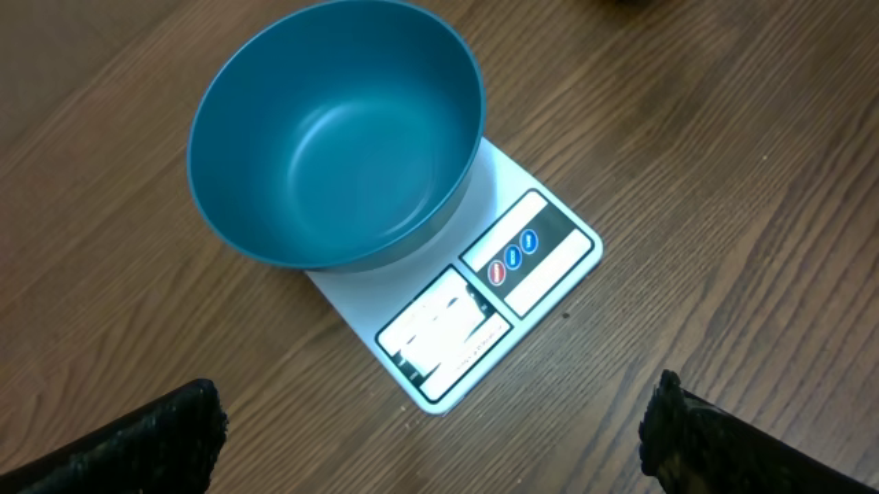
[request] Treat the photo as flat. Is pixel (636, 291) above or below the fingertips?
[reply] above
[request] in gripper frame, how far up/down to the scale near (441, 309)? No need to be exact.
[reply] 3 inches down
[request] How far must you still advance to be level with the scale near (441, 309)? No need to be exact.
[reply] 6 inches
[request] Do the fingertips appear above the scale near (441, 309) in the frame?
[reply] no
